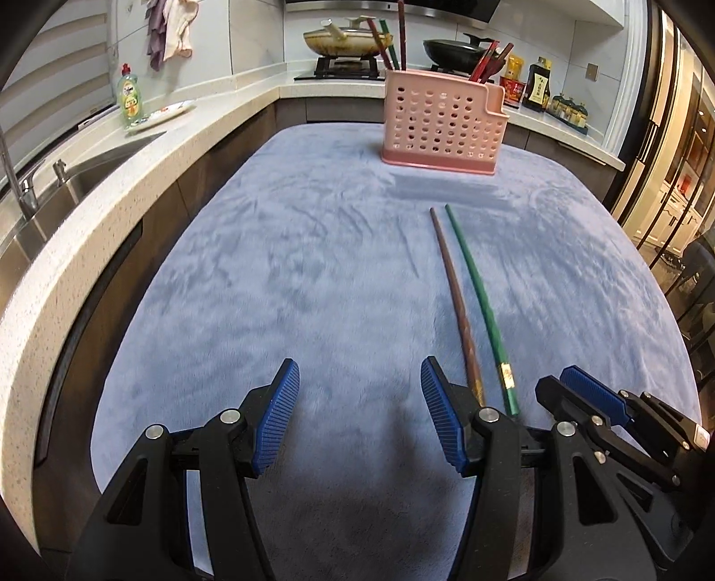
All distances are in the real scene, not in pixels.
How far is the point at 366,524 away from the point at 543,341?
0.617 ft

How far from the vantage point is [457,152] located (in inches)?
13.84

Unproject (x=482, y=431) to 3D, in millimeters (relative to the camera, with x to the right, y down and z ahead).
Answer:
(38, 44, 71)

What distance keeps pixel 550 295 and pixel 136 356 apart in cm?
37.5

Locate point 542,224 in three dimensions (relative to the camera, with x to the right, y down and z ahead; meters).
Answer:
(0.241, -0.086, 0.293)

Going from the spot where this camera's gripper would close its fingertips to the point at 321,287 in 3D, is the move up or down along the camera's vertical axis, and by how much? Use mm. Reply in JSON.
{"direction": "up", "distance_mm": 37}

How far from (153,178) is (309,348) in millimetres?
284

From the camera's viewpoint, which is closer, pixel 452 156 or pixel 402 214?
pixel 402 214

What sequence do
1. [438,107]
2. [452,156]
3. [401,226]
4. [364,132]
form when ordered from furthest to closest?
1. [364,132]
2. [452,156]
3. [438,107]
4. [401,226]

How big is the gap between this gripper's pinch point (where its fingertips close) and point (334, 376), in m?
0.048

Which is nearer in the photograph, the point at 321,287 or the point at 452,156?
the point at 321,287

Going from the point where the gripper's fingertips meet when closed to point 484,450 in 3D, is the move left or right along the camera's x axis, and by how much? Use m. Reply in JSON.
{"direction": "right", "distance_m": 0.037}

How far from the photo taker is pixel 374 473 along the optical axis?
0.132 metres

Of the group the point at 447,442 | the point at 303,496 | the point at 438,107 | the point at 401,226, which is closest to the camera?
the point at 447,442

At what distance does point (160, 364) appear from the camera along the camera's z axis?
166 mm

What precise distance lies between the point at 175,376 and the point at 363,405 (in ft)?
0.447

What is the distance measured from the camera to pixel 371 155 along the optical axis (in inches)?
15.45

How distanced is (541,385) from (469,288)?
112 millimetres

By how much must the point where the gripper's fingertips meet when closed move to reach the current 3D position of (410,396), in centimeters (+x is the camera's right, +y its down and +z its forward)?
(3.3, 3.3, 3.3)

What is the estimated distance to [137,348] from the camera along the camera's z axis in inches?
6.73

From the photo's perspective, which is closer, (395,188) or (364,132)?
(395,188)

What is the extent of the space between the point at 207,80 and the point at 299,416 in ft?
3.019

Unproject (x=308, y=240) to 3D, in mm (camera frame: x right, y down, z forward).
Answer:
(-48, -47, 256)

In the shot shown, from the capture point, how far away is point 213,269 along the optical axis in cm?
22.9

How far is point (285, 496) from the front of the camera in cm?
12.0

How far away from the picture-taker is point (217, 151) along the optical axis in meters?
0.397

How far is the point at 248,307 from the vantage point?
204 mm
